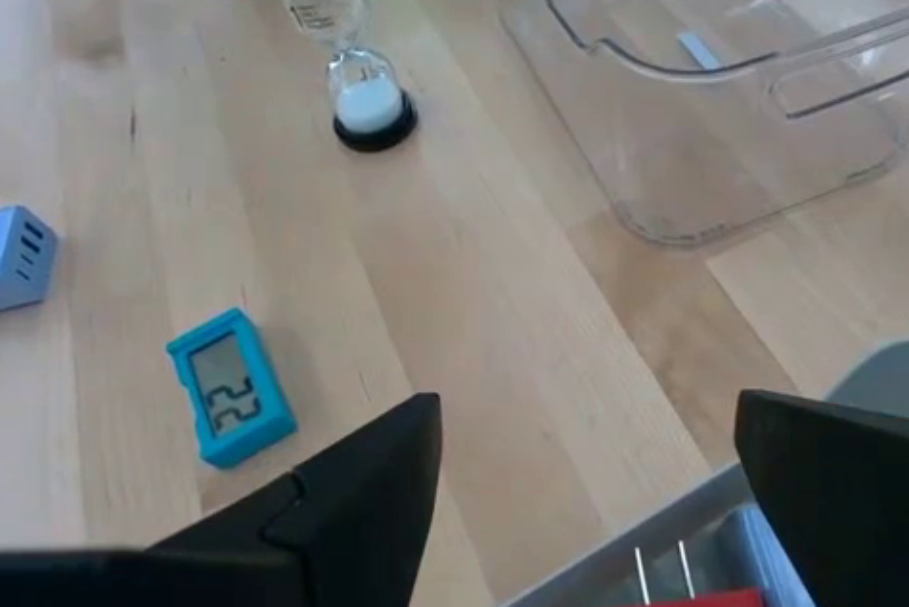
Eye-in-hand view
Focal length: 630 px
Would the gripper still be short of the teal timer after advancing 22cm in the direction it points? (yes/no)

No.

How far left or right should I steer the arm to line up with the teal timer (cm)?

left by 15

